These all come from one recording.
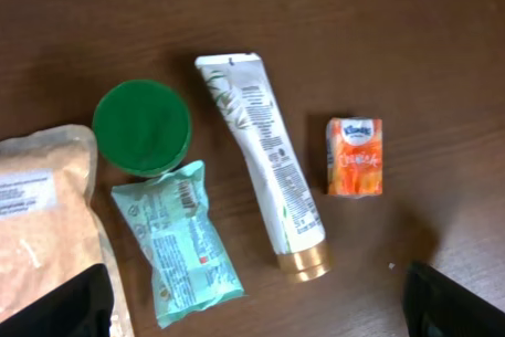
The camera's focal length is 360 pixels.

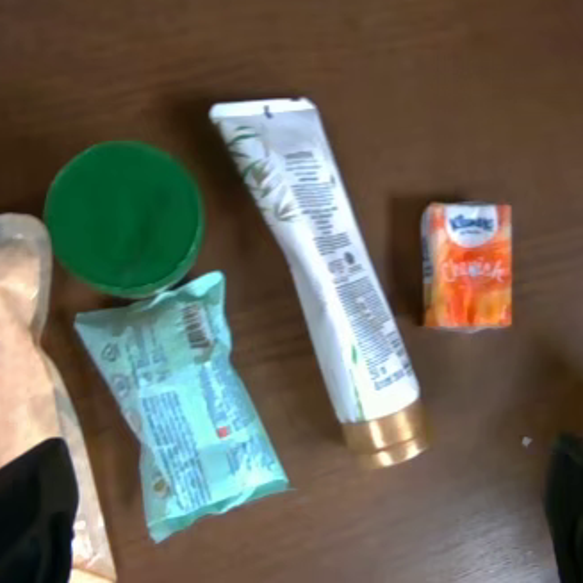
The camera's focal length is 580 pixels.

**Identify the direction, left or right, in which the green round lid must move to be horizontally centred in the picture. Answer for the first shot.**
right

